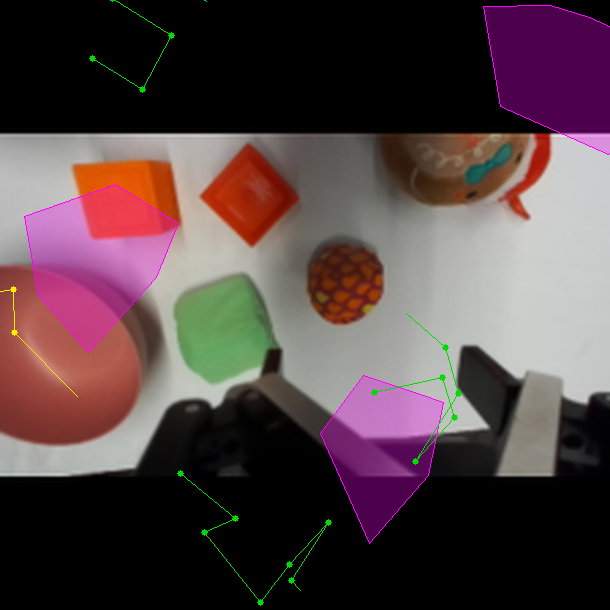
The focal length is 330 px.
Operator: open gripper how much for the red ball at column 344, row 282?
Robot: My estimate is 6.2 centimetres.
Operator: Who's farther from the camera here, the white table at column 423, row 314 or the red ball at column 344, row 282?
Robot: The white table is further away.
